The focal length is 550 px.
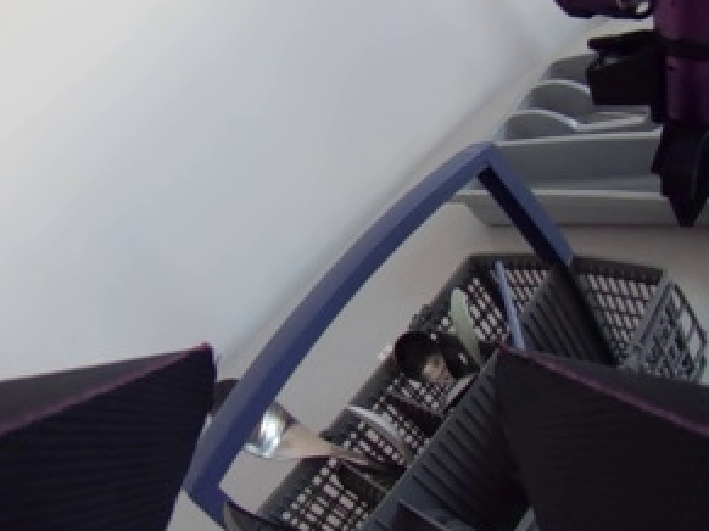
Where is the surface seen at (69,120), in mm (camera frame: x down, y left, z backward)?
(-181, 370, -631)

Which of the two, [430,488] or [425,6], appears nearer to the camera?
[430,488]

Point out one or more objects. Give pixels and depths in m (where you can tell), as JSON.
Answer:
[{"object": "blue handle", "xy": [354, 283], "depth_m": 0.223}, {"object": "basket", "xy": [573, 347]}]

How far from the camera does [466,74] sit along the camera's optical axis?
88.2cm

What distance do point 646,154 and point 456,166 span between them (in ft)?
1.020

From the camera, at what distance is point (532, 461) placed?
3.68 inches

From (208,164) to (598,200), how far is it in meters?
0.501

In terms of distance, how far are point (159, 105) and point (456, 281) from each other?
51.0cm

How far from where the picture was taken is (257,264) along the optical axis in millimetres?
776

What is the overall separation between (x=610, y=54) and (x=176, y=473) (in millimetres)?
358

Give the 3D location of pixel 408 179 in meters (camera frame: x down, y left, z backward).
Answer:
(-0.134, -0.084, -0.853)

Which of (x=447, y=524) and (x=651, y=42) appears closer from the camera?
(x=447, y=524)

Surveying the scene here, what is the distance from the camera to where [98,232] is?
672 mm

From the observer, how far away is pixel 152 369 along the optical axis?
0.264ft

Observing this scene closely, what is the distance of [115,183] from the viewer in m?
0.671

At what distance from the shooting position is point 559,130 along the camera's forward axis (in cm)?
56.0

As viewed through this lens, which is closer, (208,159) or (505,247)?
(505,247)

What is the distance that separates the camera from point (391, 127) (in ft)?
2.737
